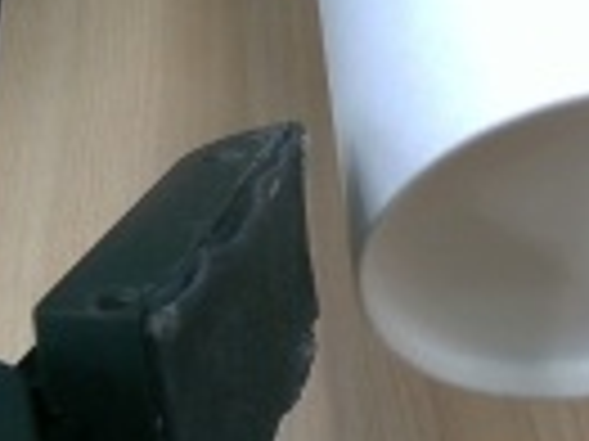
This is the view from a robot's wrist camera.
Query: Which is further into the scene, the surface at (x=6, y=281) or the surface at (x=173, y=209)?
Result: surface at (x=6, y=281)
Query: More than 1.6 inches between the camera and the surface at (x=263, y=299)? Write 1 for yes and 0 for no.
Result: 1
Query: Compute the norm of the vector from the surface at (x=236, y=222) to the surface at (x=6, y=281). [inches] Leave out the unit.
Result: 8.1
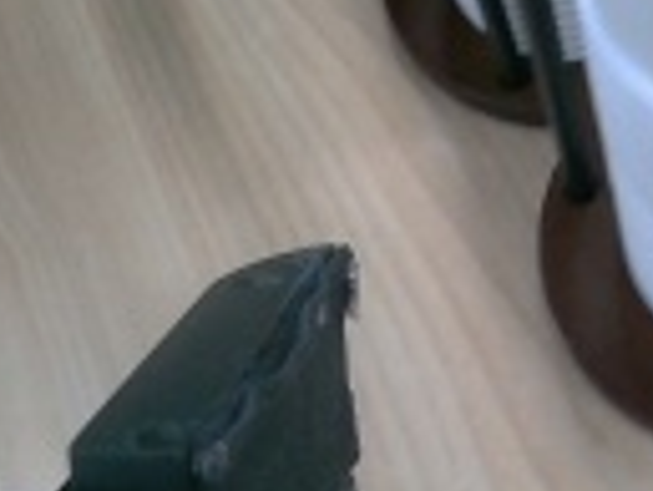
Query: Which is further into the scene, the surface at (x=205, y=43) or the surface at (x=397, y=351)?
Result: surface at (x=205, y=43)
Query: More than 17 inches between the camera and the surface at (x=144, y=199)? Write 1 for yes and 0 for no.
Result: 0
Query: Compute the norm of the vector from the surface at (x=513, y=326) to the surface at (x=144, y=199). [inches] Leave out the unit.
Result: 4.4
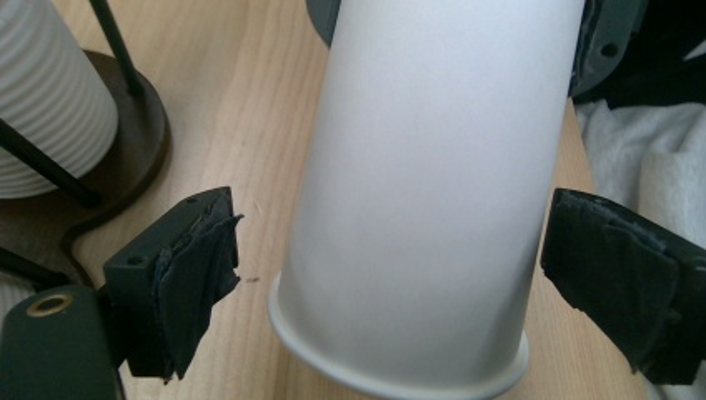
Query: Which is further into the scene, the surface at (x=152, y=124) or the surface at (x=192, y=325)?
Result: surface at (x=152, y=124)
Query: More than 6 inches between the camera and the surface at (x=373, y=179)? Write 1 for yes and 0 for no.
Result: 0
Query: Compute the norm of the vector from the surface at (x=192, y=325) to the surface at (x=152, y=124). [inches] Leave out the unit.
Result: 5.8
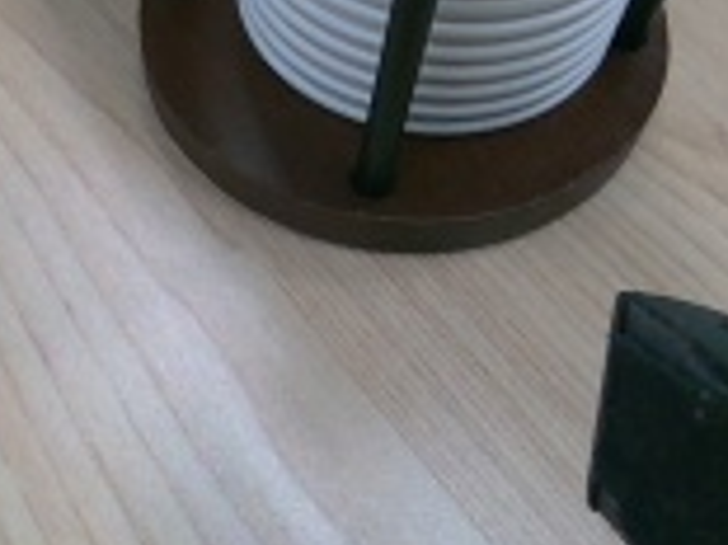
Query: More than 6 inches between the camera and the surface at (x=180, y=138)? Write 1 for yes and 0 for no.
Result: 1
Query: Compute the norm of the vector from the surface at (x=453, y=359) to the surface at (x=528, y=237). [inches] Leave out the unit.
Result: 1.2
